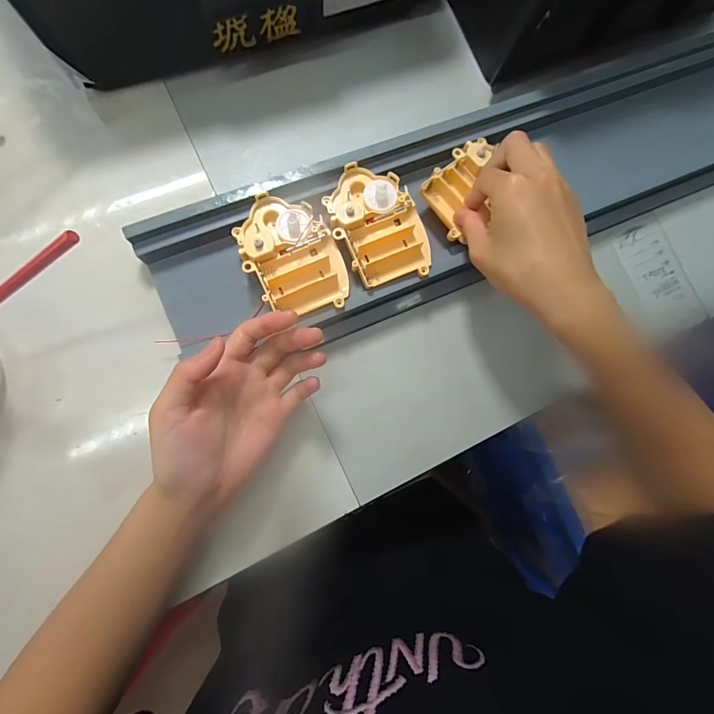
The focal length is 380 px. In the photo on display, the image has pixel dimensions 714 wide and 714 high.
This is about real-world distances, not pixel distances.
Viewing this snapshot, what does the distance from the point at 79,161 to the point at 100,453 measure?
0.248m

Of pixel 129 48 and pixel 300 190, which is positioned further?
pixel 129 48

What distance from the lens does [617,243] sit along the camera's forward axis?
0.385 m

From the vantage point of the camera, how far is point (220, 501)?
25.2 cm

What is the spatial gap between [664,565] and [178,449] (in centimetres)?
44.3

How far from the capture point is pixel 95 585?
242 mm

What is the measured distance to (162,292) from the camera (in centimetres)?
31.5

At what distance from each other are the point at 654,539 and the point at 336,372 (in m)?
0.347

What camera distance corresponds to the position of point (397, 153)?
322 mm

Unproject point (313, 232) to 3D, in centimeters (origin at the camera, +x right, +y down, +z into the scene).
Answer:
(-3.5, -10.0, 29.9)

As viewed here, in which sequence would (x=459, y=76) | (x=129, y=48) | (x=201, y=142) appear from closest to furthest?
(x=201, y=142) < (x=459, y=76) < (x=129, y=48)

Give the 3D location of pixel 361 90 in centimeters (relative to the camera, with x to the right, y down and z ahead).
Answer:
(0.4, -25.6, 36.0)

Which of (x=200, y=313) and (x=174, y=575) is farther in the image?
(x=200, y=313)

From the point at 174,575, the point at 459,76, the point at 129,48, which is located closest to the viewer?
the point at 174,575

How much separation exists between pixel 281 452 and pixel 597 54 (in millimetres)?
521

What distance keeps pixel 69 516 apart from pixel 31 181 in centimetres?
27.4

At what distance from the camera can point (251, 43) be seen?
337 mm

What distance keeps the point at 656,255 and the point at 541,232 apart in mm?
242

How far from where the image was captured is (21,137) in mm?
314

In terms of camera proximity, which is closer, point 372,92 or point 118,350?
point 118,350

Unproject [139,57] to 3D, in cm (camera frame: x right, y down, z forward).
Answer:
(-25.0, -34.5, 43.2)

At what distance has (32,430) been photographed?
11.48 inches

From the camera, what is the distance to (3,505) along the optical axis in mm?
284
